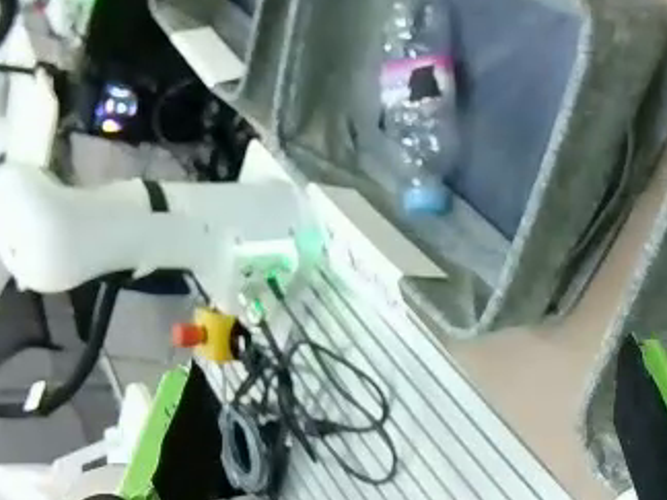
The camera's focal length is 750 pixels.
Of pixel (663, 89) and pixel (311, 410), the shallower in depth is pixel (663, 89).
Comparing how far pixel (593, 108) and pixel (482, 87) are from the camera, the farther is pixel (482, 87).
The actual distance between pixel (85, 416) and pixel (311, 410) is close to 2758 mm.
Compared with pixel (445, 184), pixel (126, 21) is farther from the lens by 1338 mm.
Judging by eye, pixel (85, 416) is 3403 mm from the camera.
